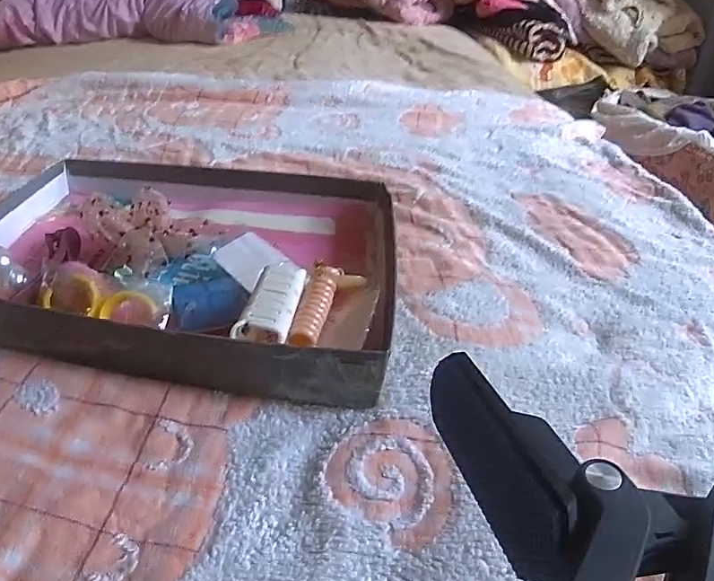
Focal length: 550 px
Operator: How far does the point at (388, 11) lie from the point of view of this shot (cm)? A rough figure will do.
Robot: 156cm
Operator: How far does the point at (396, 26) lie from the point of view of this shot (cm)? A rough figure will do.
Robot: 154cm
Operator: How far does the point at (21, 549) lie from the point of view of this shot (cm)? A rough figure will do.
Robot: 19cm
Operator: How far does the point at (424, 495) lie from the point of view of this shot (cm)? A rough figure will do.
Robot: 25cm
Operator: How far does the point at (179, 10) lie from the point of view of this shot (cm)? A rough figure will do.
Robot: 118cm
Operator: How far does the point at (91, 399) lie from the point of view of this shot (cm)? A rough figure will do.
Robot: 27cm
